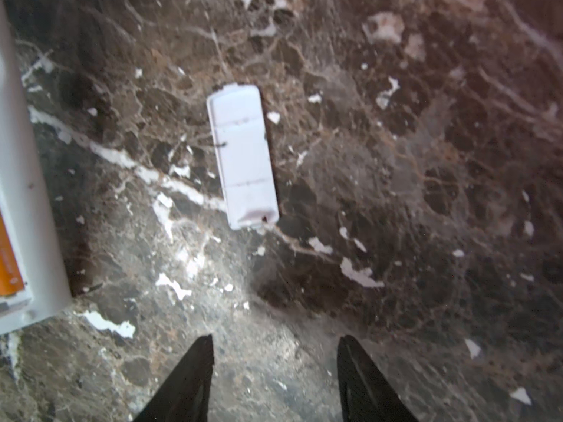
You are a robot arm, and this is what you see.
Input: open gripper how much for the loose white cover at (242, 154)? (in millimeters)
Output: about 26 mm
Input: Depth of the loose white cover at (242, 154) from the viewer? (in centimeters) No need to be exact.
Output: about 12 cm
